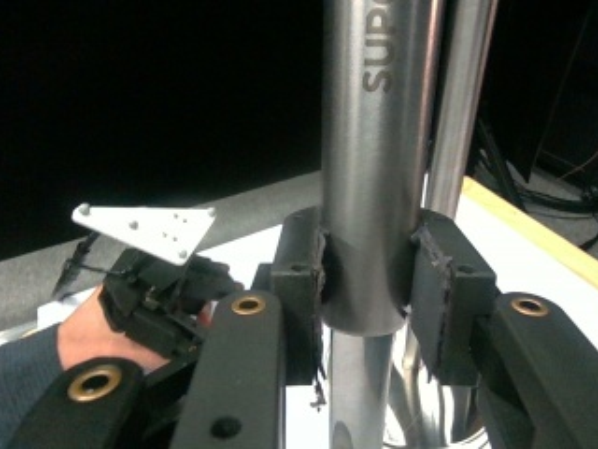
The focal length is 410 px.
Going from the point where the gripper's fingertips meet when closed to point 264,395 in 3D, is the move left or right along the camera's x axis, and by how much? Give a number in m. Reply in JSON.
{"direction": "left", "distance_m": 0.021}

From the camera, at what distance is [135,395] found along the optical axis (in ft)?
0.192

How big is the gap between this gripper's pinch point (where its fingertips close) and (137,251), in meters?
0.203

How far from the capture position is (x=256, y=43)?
1.172 meters

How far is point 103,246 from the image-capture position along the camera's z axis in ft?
4.625

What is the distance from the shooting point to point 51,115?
1.067m

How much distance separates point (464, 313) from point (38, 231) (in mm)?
1410

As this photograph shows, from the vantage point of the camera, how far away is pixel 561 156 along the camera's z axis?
146.3 cm

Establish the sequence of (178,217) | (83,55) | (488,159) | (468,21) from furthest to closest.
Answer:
(488,159)
(83,55)
(178,217)
(468,21)

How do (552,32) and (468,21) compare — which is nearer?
(468,21)

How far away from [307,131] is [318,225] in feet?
4.470

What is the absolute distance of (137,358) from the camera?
286 mm

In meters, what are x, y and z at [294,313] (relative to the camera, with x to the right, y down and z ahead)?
(-0.001, 0.017, 0.078)

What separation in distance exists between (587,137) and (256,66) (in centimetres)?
114.7

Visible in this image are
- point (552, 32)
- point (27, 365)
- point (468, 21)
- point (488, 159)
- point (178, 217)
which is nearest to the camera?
point (468, 21)

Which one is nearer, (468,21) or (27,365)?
(468,21)

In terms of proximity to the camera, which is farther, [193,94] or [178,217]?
[193,94]

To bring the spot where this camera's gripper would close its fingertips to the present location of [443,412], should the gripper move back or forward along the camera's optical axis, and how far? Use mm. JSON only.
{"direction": "forward", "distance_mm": 185}

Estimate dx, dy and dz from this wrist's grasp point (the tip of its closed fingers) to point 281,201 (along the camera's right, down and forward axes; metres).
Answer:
(-0.079, -0.095, 1.403)

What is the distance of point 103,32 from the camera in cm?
100.8

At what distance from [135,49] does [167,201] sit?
479mm

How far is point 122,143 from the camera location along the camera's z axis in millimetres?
1183

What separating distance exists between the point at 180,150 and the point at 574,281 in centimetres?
112.4

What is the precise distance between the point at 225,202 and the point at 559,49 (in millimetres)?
1197

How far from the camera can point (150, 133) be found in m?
1.199

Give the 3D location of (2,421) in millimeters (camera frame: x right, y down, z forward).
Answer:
(-203, 136, 290)

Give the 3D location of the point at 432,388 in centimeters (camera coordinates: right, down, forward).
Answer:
(10.6, 12.9, 31.3)
